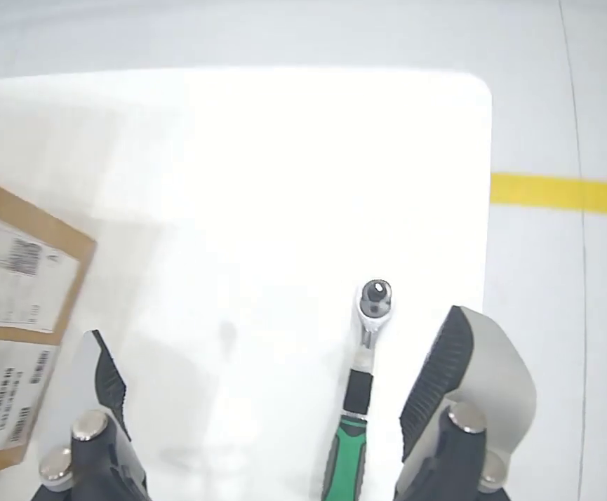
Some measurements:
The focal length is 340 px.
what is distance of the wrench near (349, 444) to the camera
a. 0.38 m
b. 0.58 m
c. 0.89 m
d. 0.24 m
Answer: d. 0.24 m
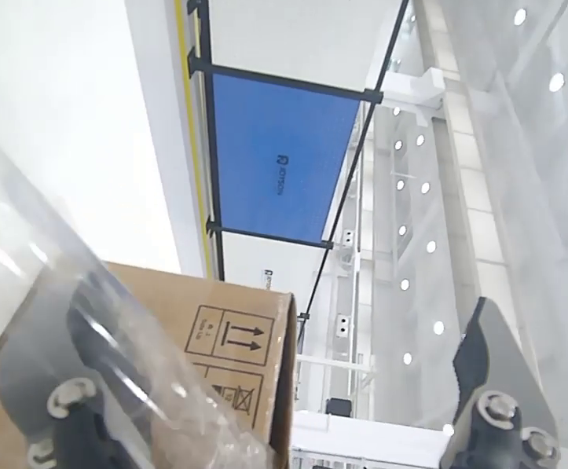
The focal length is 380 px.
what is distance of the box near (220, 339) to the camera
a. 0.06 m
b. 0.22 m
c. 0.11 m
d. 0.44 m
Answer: b. 0.22 m
